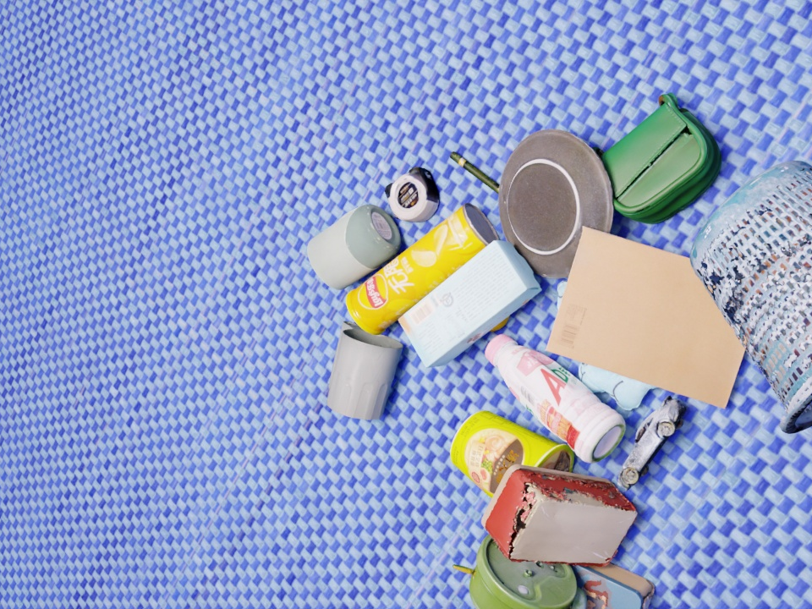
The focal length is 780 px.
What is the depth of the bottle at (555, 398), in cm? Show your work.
Edges: (492, 338), (613, 450)
True size ≈ 19.8 cm
Size in the image = √((613 - 492)² + (450 - 338)²) = 165 px
Depth = focal length · true size / size in the image = 780 · 19.8 / 165 = 93.6 cm
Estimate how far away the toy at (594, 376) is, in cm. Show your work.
Edges: (557, 288), (646, 395)
True size ≈ 16.4 cm
Size in the image = √((646 - 557)² + (395 - 288)²) = 139 px
Depth = focal length · true size / size in the image = 780 · 16.4 / 139 = 92.0 cm
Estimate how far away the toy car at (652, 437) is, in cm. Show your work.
Edges: (682, 402), (619, 484)
True size ≈ 11.8 cm
Size in the image = √((682 - 619)² + (484 - 402)²) = 103 px
Depth = focal length · true size / size in the image = 780 · 11.8 / 103 = 89.4 cm
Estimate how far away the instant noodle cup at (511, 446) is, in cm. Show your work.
Edges: (462, 423), (571, 471)
True size ≈ 14.5 cm
Size in the image = √((571 - 462)² + (471 - 423)²) = 119 px
Depth = focal length · true size / size in the image = 780 · 14.5 / 119 = 95.0 cm
